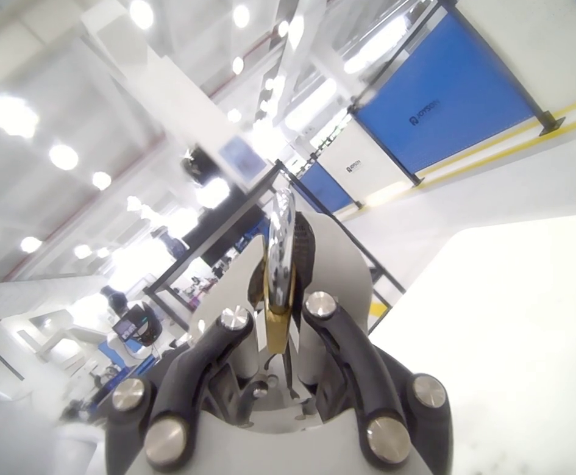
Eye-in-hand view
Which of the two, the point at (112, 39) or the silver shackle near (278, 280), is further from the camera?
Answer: point at (112, 39)
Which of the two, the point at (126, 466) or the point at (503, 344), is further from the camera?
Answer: point at (503, 344)
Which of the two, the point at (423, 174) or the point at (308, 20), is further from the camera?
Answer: point at (308, 20)
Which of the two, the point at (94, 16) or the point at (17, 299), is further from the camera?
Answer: point at (17, 299)
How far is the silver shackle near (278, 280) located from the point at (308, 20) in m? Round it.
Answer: 5.6
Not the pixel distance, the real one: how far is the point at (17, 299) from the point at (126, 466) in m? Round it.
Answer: 6.2
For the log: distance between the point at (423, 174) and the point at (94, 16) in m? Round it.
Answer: 3.4
